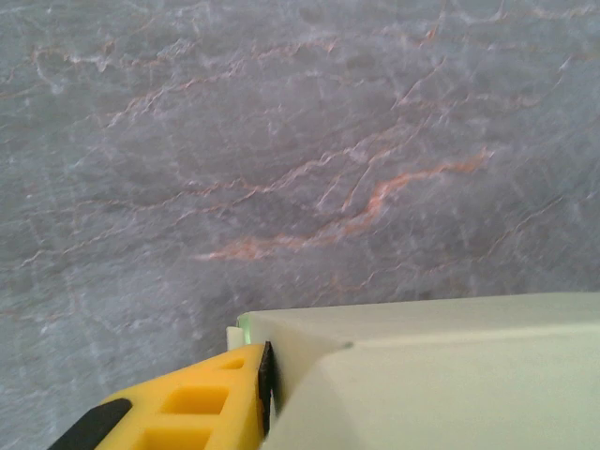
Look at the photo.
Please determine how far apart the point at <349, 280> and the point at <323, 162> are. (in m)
about 0.065 m
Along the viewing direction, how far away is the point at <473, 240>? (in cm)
about 20.6 cm
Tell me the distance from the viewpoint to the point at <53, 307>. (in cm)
about 16.4 cm
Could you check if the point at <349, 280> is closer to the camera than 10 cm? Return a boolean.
false
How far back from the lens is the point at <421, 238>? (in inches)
about 7.9 in
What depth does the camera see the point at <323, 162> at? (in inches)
about 7.9 in
